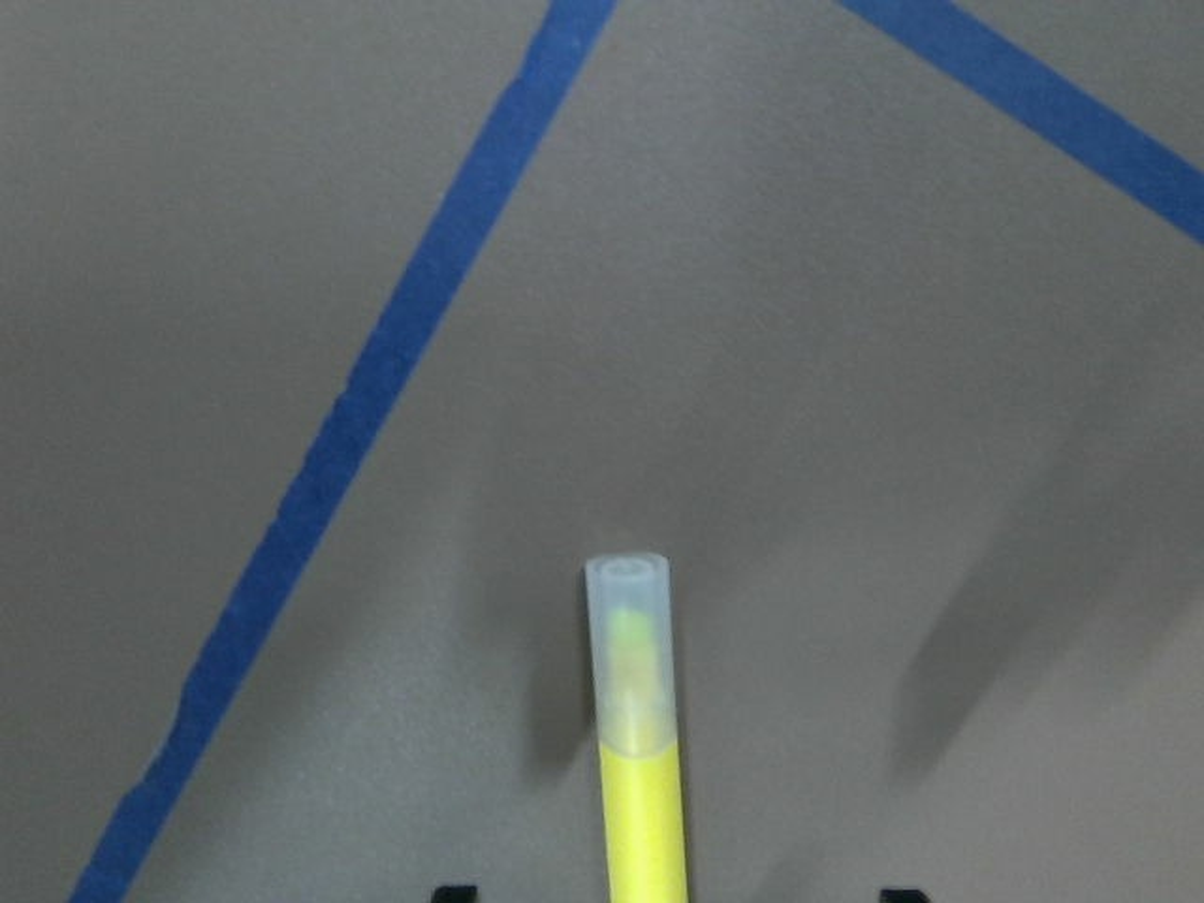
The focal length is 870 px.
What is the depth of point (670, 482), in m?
0.168
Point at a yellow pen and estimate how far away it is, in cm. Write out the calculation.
Position in the image: (640, 800)
Endpoints: (598, 731), (678, 726)
Apparent size = √((678 − 598)² + (731 − 726)²) = 80 px
Actual size ≈ 1.6 cm
Depth = focal length × actual size / apparent size = 870 × 1.6 / 80 = 17.4 cm
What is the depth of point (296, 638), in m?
0.175
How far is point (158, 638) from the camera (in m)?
0.176
